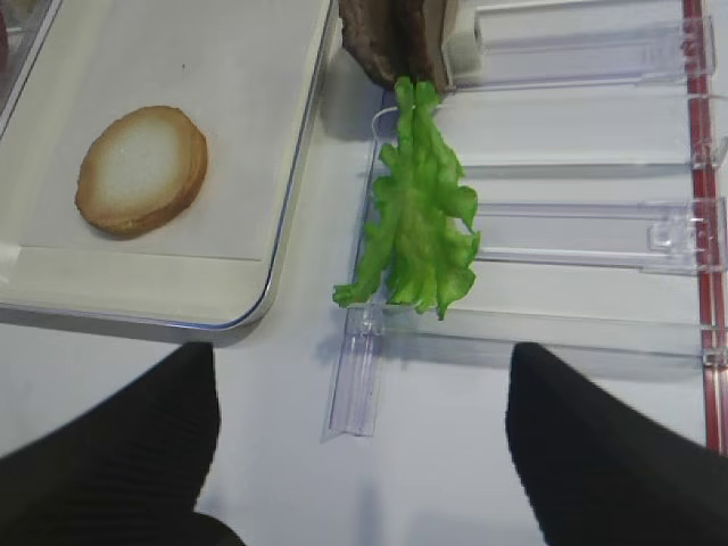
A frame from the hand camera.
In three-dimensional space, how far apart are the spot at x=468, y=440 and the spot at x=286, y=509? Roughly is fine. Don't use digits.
one hundred one millimetres

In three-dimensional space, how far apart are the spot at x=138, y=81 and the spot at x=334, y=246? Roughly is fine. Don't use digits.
two hundred twenty-six millimetres

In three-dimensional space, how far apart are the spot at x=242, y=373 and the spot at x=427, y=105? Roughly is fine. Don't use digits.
one hundred eighty-eight millimetres

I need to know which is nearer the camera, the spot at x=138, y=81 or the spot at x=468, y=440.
the spot at x=468, y=440

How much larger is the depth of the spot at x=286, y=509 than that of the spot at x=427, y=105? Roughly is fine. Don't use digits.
sixty-one millimetres

